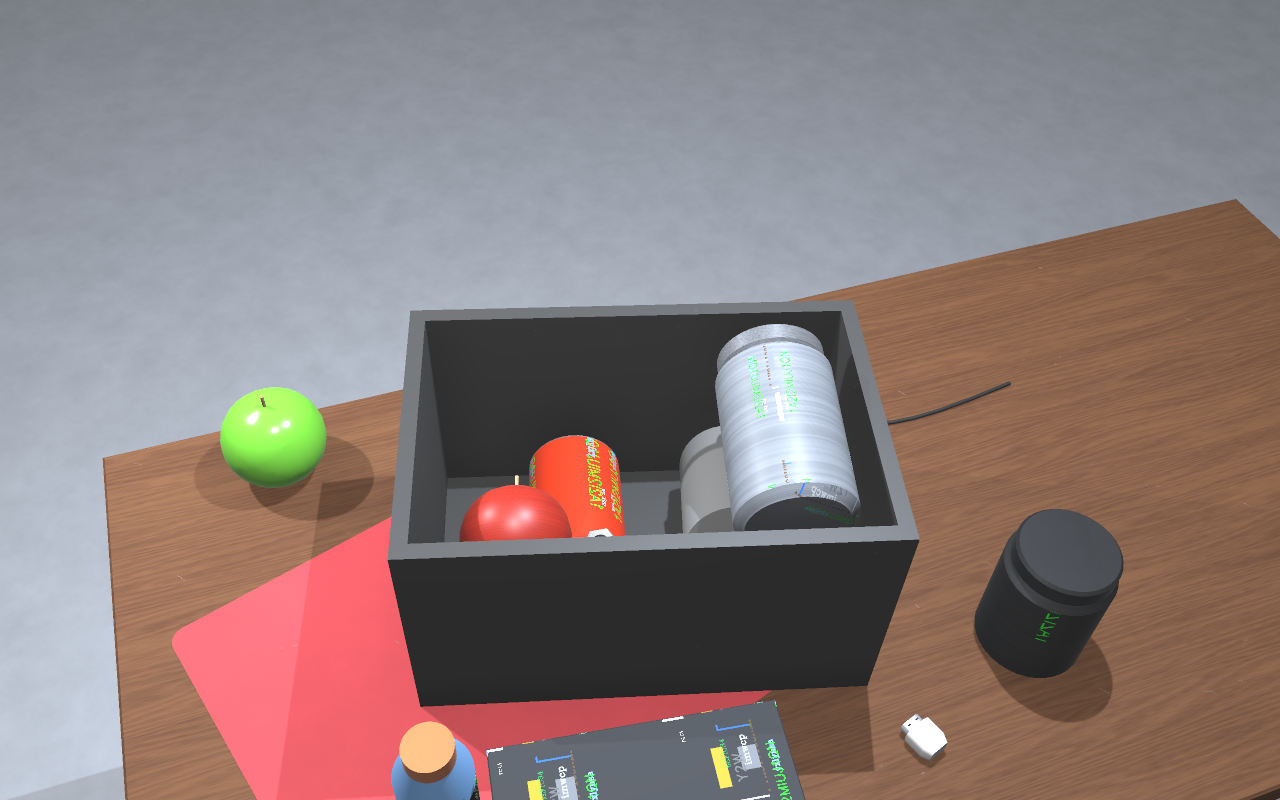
(1) Which is closer to the camera if you compare the bottle at [433, 766] and the jar at [1048, 592]? Answer in JSON.
Solution: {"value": "bottle"}
(2) Find the distance between the plug at [924, 737] and the camera. I need it in centimetres. Answer in JSON.
Solution: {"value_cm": 75}
(3) how far away is the spot at [672, 521] from the camera in this shot
I need it in centimetres. Answer in JSON.
Solution: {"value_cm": 88}
(4) I'd like to know which is nearer the camera: the spot at [473, 365] or the spot at [514, 137]. Answer in JSON.
Solution: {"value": "spot at [473, 365]"}
(5) Give the depth of the spot at [486, 253] relative to the camera. I need it in centimetres. Answer in JSON.
Solution: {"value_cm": 211}
(6) Which of the spot at [454, 404] and the spot at [894, 600] is at the greater distance from the camera? Answer in JSON.
Solution: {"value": "spot at [454, 404]"}
(7) For the log: distance between the spot at [454, 404] and the plug at [924, 737]? I need it in centimetres. Answer in JSON.
Solution: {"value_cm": 39}
(8) Need depth of the spot at [870, 588] from the camera. I need it in centimetres. Answer in JSON.
Solution: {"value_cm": 70}
